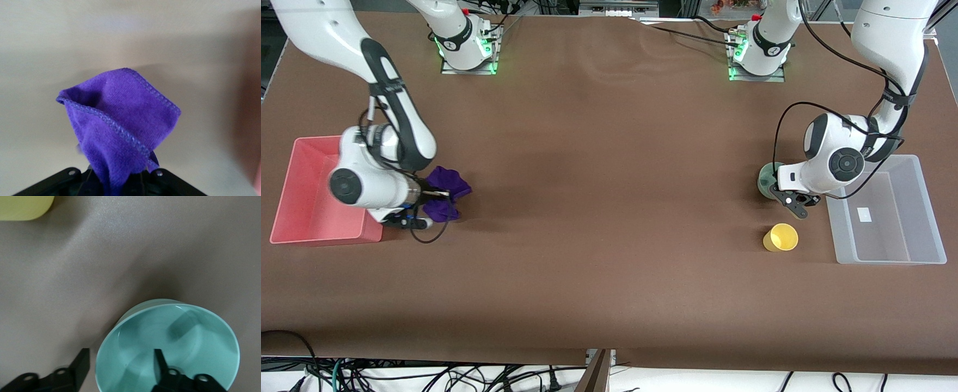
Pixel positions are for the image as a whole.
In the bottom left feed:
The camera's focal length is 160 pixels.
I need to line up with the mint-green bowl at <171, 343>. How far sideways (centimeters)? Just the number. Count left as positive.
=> -5.4
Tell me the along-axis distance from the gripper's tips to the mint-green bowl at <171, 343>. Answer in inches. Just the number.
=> 0.4
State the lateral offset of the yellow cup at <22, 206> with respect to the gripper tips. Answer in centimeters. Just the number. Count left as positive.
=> 5.3
